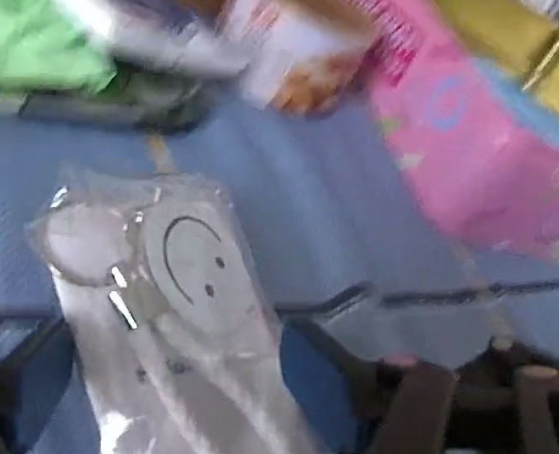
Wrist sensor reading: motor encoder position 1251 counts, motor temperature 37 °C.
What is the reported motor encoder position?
1251 counts

Quick sanity check: the point seen at column 297, row 47 more than 74cm out from the camera?
No.

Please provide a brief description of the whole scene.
The photo is a blurry close view of several items resting on a blue surface. In the foreground there is a clear plastic wrapper holding a white item with a smiling face and a metal ring. Behind it are bright green, pink and yellowish items, along with a whitish item with brown markings.

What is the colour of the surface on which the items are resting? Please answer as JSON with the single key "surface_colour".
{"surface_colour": "blue"}

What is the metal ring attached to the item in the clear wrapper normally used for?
Such a ring is normally used for holding keys or attaching an item to something else.

How long would a straight line from the spot at pixel column 322, row 268 to the point seen at column 297, row 47 be, in centimeters?
approx 11.5cm

